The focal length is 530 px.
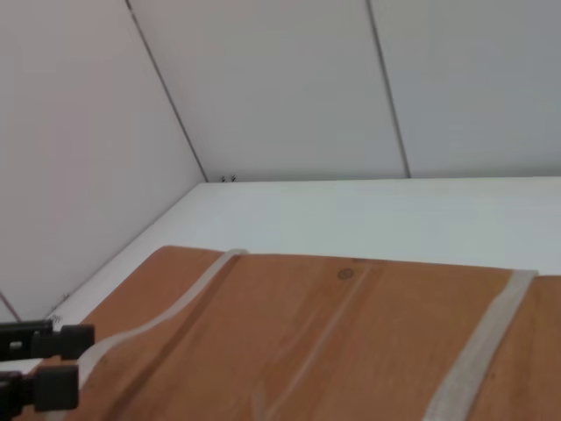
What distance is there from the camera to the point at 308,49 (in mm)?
730

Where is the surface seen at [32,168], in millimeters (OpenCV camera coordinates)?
(-362, -61, 766)

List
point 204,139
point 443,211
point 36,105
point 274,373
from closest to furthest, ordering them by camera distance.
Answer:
1. point 274,373
2. point 443,211
3. point 36,105
4. point 204,139

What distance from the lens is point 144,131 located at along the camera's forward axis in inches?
35.90

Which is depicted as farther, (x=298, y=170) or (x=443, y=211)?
(x=298, y=170)

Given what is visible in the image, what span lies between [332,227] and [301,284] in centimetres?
13.0

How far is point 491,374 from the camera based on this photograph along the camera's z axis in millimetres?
398

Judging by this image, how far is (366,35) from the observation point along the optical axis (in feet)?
2.20

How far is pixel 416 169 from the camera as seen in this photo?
0.73 m

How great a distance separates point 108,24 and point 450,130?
0.55m

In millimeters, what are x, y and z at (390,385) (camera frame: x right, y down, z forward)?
(82, 138, 423)

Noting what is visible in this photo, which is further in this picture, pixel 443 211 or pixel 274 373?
pixel 443 211

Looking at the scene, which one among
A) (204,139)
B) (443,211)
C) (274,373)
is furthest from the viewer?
(204,139)

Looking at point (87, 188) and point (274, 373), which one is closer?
point (274, 373)

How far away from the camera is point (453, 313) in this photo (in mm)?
470

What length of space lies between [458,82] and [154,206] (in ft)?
1.81

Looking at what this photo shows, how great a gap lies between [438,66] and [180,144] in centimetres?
51.0

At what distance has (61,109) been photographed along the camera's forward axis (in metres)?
0.79

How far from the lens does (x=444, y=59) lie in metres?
0.62

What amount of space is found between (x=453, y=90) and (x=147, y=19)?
1.688ft

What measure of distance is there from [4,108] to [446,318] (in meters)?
0.63

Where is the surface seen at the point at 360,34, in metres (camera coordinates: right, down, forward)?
(0.094, -0.224, 0.674)

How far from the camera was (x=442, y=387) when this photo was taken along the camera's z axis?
40.3 cm
